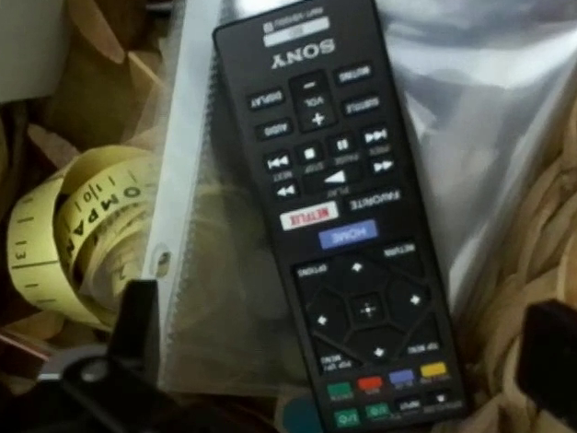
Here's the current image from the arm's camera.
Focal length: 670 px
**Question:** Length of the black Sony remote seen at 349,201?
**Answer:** 12.5 cm

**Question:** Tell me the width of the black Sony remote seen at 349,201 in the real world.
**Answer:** 4.2 cm

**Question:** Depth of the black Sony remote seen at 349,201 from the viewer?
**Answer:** 18.6 cm

